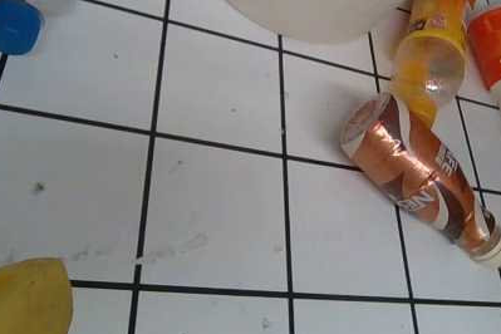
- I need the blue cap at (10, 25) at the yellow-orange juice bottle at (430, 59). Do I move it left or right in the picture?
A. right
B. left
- A
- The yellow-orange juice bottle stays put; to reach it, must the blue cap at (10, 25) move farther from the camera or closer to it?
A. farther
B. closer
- A
